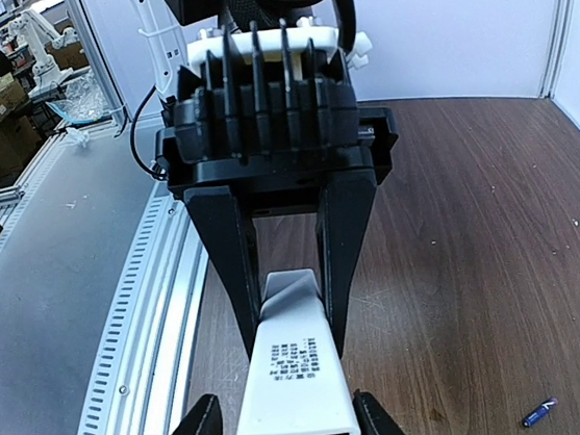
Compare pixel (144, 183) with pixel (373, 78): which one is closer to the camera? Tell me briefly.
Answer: For pixel (144, 183) versus pixel (373, 78), closer to the camera is pixel (144, 183).
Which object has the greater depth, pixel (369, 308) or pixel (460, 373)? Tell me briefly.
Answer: Checking pixel (369, 308) against pixel (460, 373), the farther from the camera turns out to be pixel (369, 308).
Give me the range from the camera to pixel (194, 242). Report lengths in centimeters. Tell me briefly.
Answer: From the viewpoint of this photo, pixel (194, 242) is 47 centimeters away.
